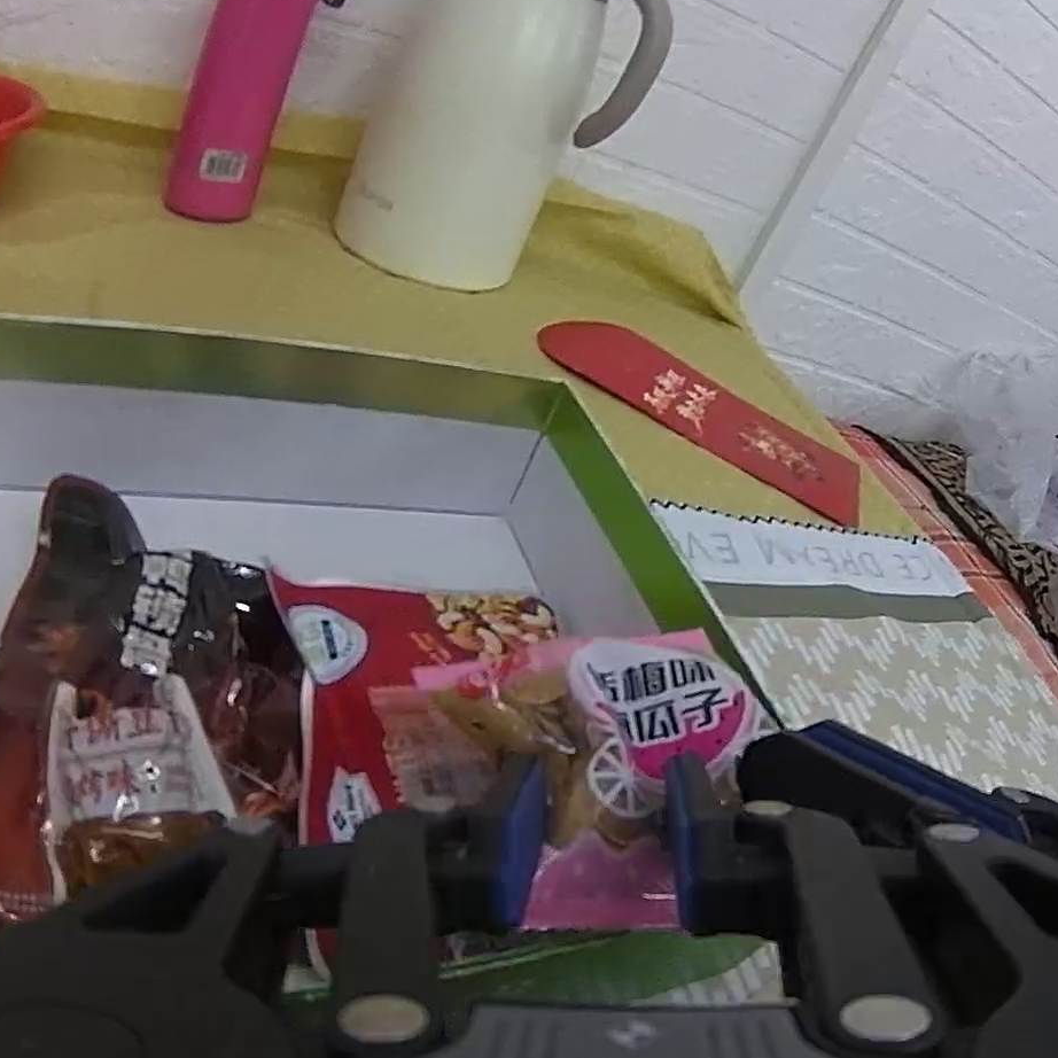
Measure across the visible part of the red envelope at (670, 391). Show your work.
Actual span ≈ 22.8 cm
Edge pixels: (552, 323), (859, 500)
Span in the image = √((859 - 552)² + (500 - 323)²) = 354 px
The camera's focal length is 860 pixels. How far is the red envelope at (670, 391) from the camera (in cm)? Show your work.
Depth = focal length · actual span / span in the image = 860 · 22.8 / 354 = 55.4 cm
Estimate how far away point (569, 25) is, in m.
0.438
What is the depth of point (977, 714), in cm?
40.8
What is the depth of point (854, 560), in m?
0.471
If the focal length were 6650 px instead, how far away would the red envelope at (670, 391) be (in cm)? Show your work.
Depth = focal length · actual span / span in the image = 6650 · 22.8 / 354 = 428.3 cm
